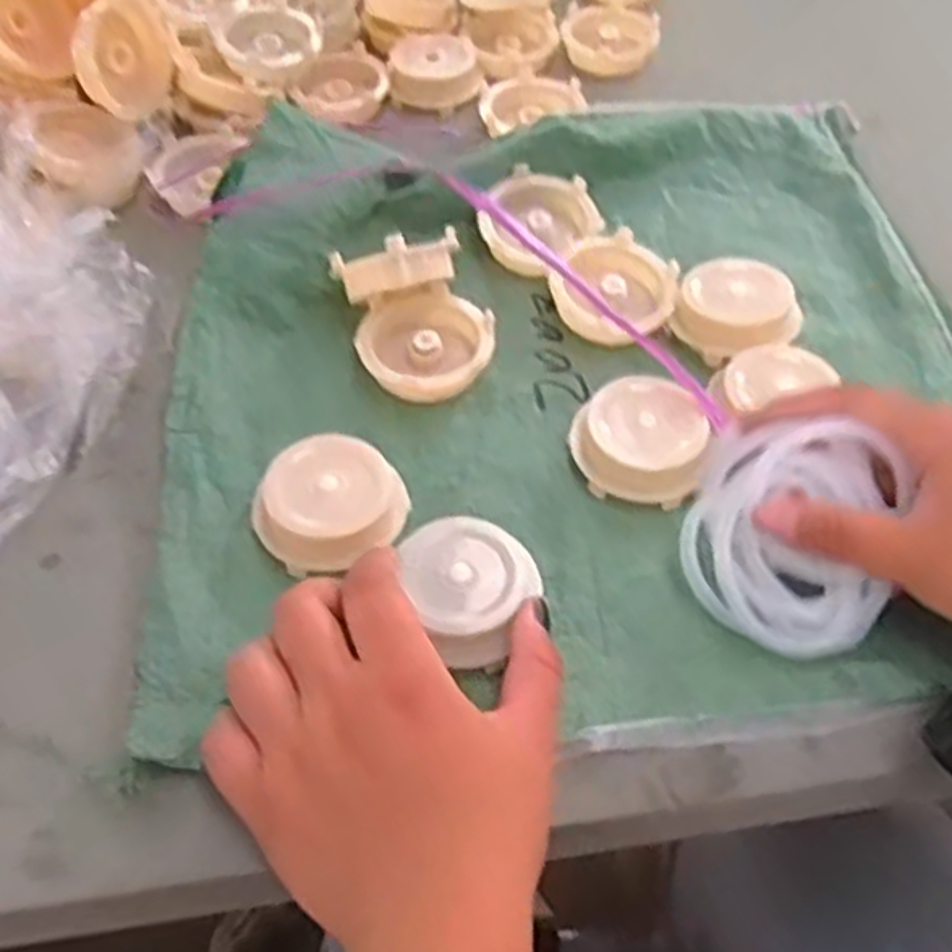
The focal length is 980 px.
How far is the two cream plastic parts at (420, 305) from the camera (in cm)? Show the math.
Edge pixels: (390, 234), (443, 401)
Actual size ≈ 7.6 cm
Size in the image = √((443 − 390)² + (401 − 234)²) = 175 px
Depth = focal length × actual size ÷ size in the image = 980 × 7.6 ÷ 175 = 42.6 cm
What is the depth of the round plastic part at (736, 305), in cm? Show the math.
Edge pixels: (668, 322), (802, 321)
Actual size ≈ 6.0 cm
Size in the image = √((802 − 668)² + (322 − 321)²) = 134 px
Depth = focal length × actual size ÷ size in the image = 980 × 6.0 ÷ 134 = 43.9 cm
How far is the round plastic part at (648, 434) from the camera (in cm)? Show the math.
Edge pixels: (568, 441), (710, 441)
Actual size ≈ 5.7 cm
Size in the image = 710 − 568 = 142 px
Depth = focal length × actual size ÷ size in the image = 980 × 5.7 ÷ 142 = 39.3 cm
